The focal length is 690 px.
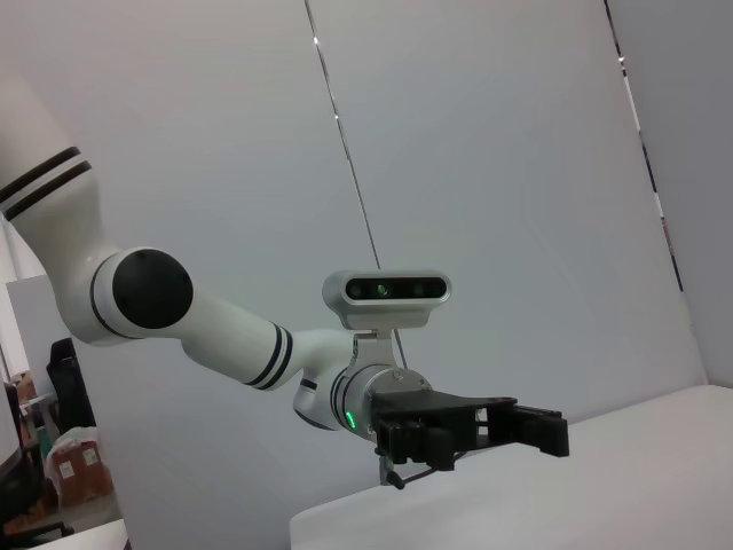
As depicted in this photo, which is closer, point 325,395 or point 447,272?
point 325,395

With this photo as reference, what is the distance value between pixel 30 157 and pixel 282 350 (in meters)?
0.238

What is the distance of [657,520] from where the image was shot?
1.987 feet

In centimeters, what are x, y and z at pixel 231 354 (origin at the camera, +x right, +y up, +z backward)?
(-11.4, -6.3, -55.8)

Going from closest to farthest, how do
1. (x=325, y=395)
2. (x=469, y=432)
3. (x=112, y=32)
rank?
(x=469, y=432) → (x=325, y=395) → (x=112, y=32)

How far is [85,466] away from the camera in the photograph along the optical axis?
3.139 metres

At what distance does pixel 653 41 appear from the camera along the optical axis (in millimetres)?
886

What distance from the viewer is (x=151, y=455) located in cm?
87.6

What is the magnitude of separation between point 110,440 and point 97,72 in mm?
457

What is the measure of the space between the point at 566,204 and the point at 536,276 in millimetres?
108

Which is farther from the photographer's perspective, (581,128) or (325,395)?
(581,128)

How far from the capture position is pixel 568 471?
0.774 m

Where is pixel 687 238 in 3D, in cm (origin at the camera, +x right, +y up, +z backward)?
(41.5, 5.0, -92.7)

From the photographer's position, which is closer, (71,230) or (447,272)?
(71,230)

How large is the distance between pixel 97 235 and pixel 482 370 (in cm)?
57.1

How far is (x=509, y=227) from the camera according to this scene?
945 mm

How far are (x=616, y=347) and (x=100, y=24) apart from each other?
79.4 cm

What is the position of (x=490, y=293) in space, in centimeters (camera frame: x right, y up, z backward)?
(15.8, -2.3, -94.0)

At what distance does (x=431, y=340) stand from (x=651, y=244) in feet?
1.108

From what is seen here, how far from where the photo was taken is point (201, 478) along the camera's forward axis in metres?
0.882

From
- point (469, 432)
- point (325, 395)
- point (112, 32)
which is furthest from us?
point (112, 32)

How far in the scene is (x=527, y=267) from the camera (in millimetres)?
948

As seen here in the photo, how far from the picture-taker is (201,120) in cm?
88.4
